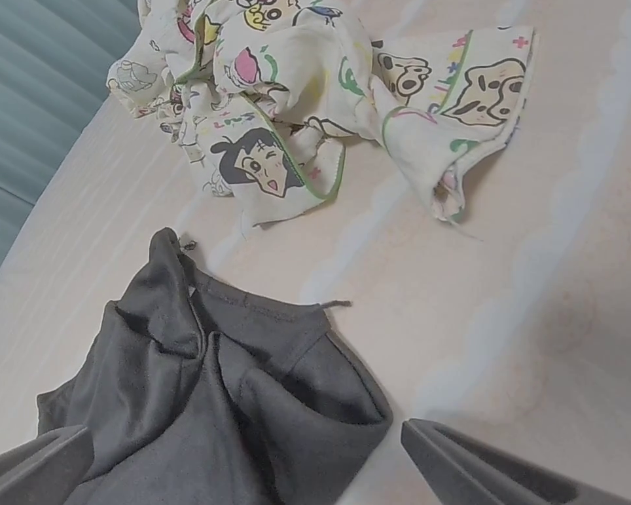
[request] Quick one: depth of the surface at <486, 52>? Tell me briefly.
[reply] About 7 inches.
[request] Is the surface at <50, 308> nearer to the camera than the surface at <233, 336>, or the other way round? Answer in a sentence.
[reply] The surface at <233, 336> is the nearer one.
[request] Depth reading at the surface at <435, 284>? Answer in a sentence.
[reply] The surface at <435, 284> sits about 5 inches away.
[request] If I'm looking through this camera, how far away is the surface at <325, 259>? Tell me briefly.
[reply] Around 7 inches.
